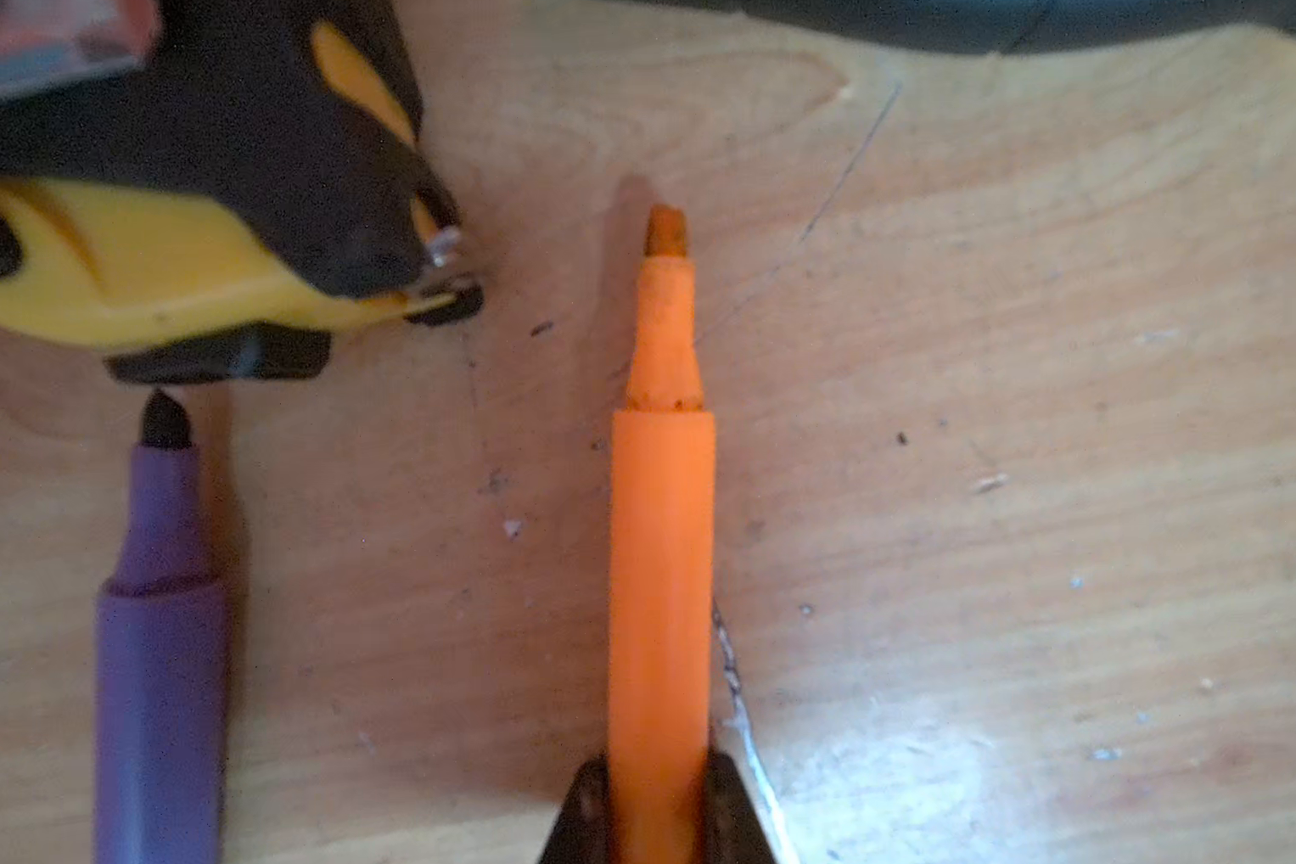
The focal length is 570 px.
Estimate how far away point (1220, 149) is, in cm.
8.5
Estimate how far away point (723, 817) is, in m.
0.082
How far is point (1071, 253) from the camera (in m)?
0.087
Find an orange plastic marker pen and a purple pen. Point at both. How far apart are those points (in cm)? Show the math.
Orange plastic marker pen: pixel (664, 444), depth ≈ 7.6 cm
Purple pen: pixel (160, 606), depth ≈ 8.4 cm
Gap in the image plane ≈ 7.7 cm
Depth gap = 8.4 − 7.6 = 0.8 cm
Total distance = √(gap in the image plane² + depth gap²) = √(7.7² + 0.8²) = 7.7 cm
